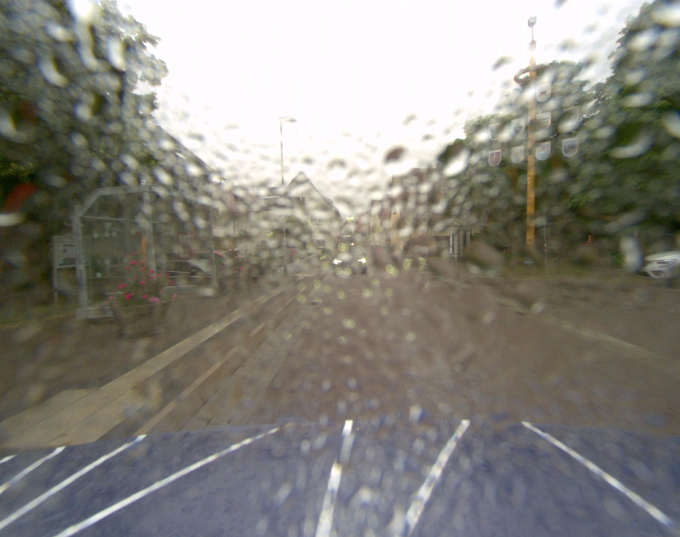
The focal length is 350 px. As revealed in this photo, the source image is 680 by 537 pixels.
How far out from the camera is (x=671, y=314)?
7295mm

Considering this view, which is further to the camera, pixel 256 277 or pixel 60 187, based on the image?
pixel 256 277

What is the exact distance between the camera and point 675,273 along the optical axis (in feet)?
32.7

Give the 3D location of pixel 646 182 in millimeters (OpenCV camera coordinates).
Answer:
(12433, -3470, 13415)

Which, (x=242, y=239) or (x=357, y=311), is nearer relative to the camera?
(x=357, y=311)

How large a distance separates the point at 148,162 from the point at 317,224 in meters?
29.6

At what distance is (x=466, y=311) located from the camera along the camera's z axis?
25.9 feet

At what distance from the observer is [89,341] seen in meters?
6.01

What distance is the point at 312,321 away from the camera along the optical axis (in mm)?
7621

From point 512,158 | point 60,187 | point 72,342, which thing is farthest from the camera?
point 512,158

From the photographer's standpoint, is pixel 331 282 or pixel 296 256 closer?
pixel 331 282

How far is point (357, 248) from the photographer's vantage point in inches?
874

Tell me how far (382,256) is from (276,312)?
19.7 m

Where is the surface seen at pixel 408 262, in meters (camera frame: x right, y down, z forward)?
(5.27, -0.50, 26.01)

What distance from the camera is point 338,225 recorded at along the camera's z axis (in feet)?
154

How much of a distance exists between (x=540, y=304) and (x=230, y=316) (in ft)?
24.6

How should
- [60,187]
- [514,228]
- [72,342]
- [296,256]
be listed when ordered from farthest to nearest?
[514,228] → [296,256] → [60,187] → [72,342]

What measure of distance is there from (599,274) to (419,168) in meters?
28.5

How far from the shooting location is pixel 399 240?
39.5 meters

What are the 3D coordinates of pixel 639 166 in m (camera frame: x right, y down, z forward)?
(12.14, -4.12, 13.39)

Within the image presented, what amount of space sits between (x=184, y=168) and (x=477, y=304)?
2310cm

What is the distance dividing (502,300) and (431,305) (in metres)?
2.31

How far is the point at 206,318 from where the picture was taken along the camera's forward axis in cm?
704
